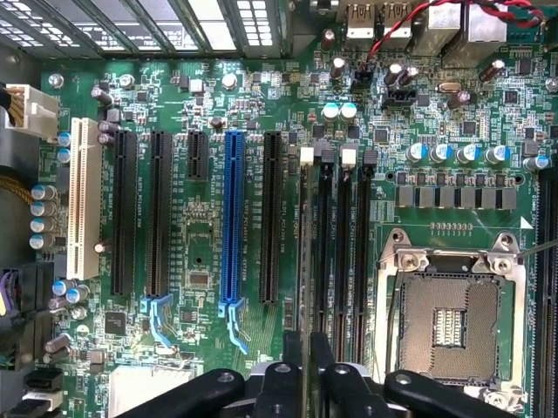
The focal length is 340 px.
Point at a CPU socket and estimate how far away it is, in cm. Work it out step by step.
Pixel: (445, 323)
Opposite edges: (375, 306), (524, 312)
Span in pixels = √((524 − 375)² + (312 − 306)²) = 149 px
Real span ≈ 7.8 cm
Distance = focal length × real span ÷ span in pixels = 340 × 7.8 ÷ 149 = 17.8 cm
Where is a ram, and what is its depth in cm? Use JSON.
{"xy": [305, 252], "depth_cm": 18.5}
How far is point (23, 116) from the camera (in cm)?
17.1
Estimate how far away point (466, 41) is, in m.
0.155
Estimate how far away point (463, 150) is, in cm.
17.4
